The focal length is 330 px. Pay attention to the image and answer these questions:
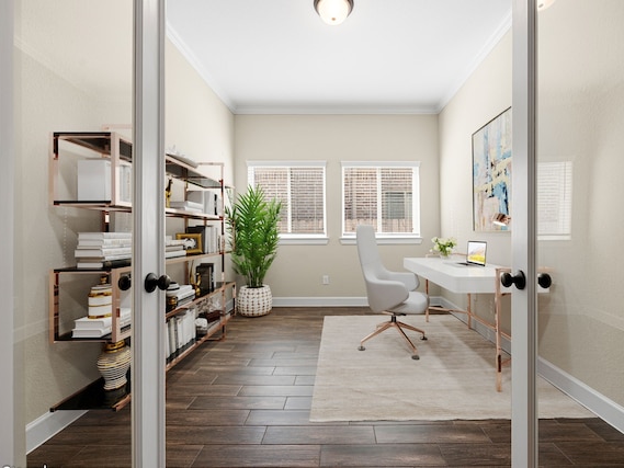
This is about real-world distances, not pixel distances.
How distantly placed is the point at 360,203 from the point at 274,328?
90.2 inches

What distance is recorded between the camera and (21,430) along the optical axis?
0.68m

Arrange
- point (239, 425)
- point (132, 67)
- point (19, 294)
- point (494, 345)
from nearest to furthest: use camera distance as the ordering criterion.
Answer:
point (19, 294) < point (132, 67) < point (239, 425) < point (494, 345)

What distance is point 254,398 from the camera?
2158 millimetres

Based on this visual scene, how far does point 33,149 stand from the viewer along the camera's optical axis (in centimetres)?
73

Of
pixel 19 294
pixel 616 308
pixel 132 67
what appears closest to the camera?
pixel 19 294

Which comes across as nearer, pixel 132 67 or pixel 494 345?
pixel 132 67

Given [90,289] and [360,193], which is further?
[360,193]

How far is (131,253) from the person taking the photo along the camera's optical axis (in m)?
1.05

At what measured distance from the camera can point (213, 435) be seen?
1.76 metres

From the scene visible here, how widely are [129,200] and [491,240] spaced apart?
3273 mm

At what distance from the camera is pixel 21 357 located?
68cm

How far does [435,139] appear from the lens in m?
4.91

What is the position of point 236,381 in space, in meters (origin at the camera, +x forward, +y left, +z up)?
(2.41, 0.55, -1.08)

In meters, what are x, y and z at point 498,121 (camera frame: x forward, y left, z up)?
(3.10, -1.74, 1.05)

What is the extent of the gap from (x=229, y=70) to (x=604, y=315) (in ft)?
13.2

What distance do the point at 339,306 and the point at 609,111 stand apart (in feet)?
14.0

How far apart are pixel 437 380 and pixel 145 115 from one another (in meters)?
2.43

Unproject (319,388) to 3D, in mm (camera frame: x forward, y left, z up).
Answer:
(2284, -52, -1069)

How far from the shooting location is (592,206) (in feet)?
2.92

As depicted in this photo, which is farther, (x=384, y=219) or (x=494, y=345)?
(x=384, y=219)

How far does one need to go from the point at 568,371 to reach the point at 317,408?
1437mm

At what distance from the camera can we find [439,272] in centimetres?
282
